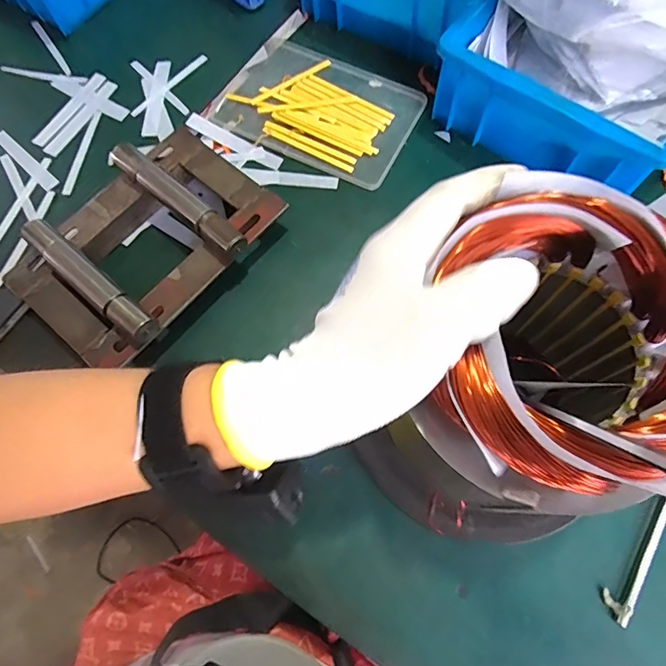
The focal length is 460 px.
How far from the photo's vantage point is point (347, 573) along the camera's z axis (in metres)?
0.323

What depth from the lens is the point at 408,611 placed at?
0.309 m

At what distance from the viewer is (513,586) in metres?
0.310

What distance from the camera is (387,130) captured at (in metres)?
0.437

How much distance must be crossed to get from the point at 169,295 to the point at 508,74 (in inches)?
12.65

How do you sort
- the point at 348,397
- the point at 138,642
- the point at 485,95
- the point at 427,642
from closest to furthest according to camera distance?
the point at 348,397 → the point at 427,642 → the point at 485,95 → the point at 138,642

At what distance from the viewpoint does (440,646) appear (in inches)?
11.84

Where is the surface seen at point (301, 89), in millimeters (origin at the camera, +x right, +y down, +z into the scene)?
(-31, -237, 450)

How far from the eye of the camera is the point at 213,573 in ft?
1.537

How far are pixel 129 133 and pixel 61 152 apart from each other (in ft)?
0.221

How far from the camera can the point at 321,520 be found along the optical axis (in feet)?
1.088

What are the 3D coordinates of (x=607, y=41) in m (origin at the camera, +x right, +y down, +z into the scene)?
(0.207, -0.219, 0.347)

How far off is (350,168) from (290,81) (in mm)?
115

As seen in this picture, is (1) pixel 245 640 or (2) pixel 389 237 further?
(1) pixel 245 640

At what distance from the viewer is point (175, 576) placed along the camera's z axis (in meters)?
0.471

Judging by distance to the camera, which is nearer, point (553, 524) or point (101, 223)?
point (553, 524)

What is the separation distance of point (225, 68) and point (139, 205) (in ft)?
0.573

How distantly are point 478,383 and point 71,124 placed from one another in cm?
46.8

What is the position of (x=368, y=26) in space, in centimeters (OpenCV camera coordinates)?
(3.6, -30.8, 46.5)

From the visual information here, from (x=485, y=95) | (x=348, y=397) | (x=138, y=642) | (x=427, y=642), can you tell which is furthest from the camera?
(x=138, y=642)

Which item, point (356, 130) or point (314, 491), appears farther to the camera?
point (356, 130)

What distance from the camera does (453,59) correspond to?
1.226ft

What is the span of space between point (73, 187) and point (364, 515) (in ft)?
1.257
